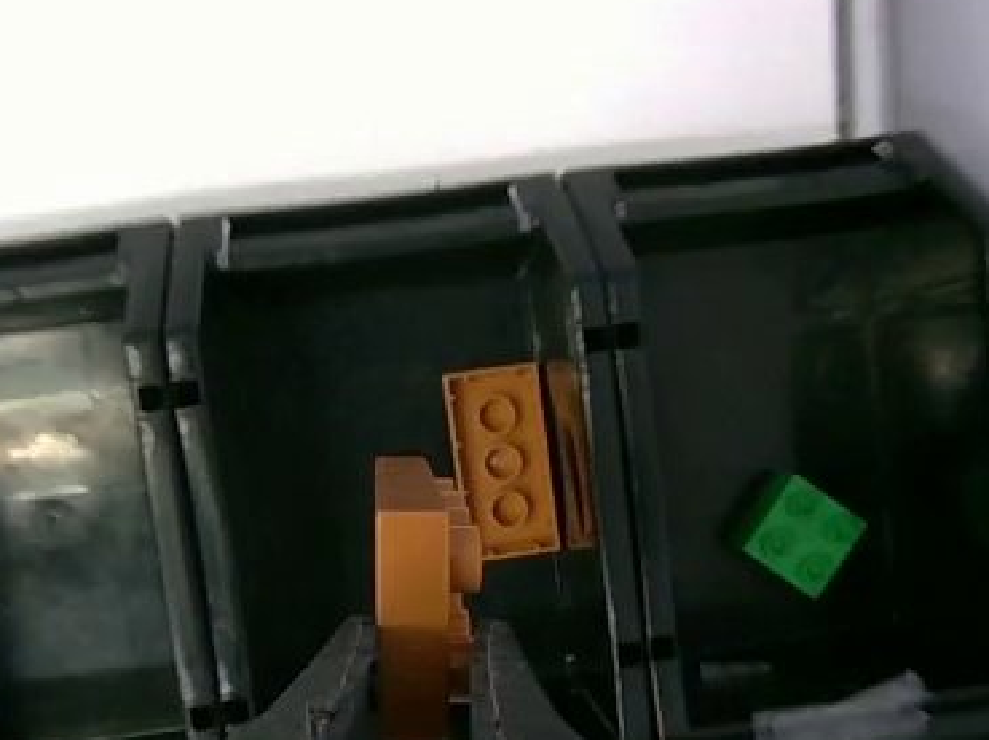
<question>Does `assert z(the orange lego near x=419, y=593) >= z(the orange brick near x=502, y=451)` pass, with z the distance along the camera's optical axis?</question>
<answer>No</answer>
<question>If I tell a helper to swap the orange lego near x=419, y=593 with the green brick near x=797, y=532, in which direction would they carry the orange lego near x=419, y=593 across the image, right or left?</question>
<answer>Right</answer>
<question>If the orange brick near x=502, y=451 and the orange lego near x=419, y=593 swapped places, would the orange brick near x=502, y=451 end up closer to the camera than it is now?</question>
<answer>Yes</answer>
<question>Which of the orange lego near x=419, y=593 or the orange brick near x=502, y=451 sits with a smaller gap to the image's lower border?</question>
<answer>The orange lego</answer>
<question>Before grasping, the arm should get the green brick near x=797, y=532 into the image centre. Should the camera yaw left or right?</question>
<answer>Right</answer>
